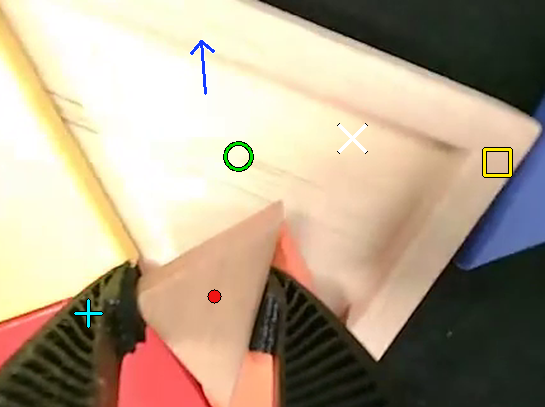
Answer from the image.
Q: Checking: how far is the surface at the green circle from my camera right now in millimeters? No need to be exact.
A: About 119 millimeters.
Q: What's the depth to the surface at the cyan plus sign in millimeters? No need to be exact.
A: About 108 millimeters.
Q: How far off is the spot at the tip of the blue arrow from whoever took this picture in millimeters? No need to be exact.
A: About 104 millimeters.
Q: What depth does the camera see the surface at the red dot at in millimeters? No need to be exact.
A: About 116 millimeters.
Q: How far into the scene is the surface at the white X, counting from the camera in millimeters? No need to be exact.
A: About 118 millimeters.
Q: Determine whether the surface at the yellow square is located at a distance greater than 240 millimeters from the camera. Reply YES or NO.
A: NO.
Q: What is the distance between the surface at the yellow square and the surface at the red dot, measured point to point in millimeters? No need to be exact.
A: About 62 millimeters.
